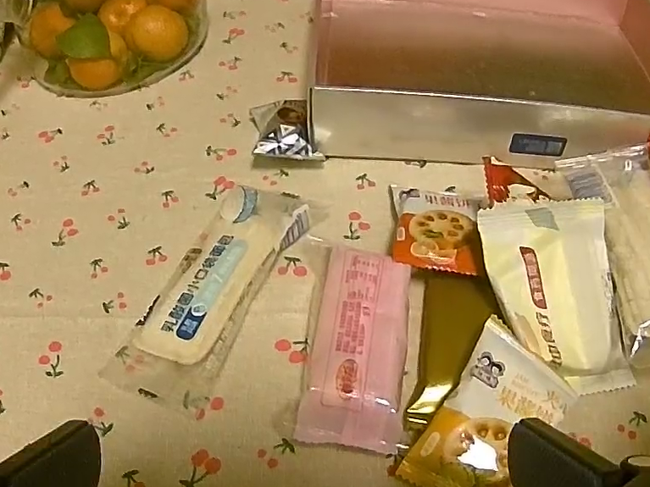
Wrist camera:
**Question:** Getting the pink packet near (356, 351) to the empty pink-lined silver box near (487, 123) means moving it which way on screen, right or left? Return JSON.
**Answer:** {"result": "right"}

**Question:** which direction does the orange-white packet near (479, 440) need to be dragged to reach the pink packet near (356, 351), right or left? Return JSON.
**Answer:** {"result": "left"}

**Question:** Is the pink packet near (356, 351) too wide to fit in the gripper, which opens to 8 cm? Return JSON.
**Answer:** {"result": false}

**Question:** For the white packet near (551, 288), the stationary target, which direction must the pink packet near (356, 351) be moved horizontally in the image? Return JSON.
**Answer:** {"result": "right"}

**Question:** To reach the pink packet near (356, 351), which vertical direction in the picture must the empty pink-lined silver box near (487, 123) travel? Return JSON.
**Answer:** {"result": "down"}

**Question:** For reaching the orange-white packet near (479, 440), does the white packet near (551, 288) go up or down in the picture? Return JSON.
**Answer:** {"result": "down"}

